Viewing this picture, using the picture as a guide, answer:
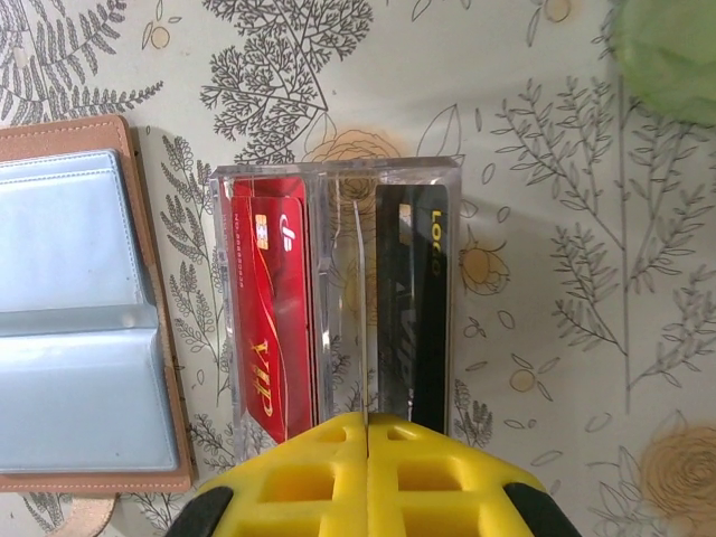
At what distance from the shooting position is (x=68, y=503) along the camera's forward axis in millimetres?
206

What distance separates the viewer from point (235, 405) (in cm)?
18.5

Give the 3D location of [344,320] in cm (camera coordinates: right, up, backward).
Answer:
(-0.7, -2.0, -16.9)

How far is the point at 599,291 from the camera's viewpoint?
0.16m

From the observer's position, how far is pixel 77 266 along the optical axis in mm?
170

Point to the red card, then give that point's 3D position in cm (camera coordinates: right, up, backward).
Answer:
(270, 337), at (-3.0, -2.3, -14.4)

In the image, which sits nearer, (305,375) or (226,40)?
(305,375)

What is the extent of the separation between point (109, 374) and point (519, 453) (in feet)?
0.56

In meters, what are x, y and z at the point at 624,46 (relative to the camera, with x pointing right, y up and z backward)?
(0.085, 0.071, -0.139)

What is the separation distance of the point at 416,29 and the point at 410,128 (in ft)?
0.11

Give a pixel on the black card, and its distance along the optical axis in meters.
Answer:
[413,303], 0.107 meters

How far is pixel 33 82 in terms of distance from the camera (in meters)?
0.17

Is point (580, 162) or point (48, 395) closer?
point (580, 162)

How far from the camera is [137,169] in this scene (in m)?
0.17

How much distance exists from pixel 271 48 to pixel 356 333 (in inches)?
4.33

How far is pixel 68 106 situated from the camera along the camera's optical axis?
0.17 metres

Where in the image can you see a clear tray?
[337, 178]

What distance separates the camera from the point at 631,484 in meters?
0.17

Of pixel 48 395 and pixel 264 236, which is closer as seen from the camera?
pixel 264 236

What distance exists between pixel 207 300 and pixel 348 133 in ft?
0.29
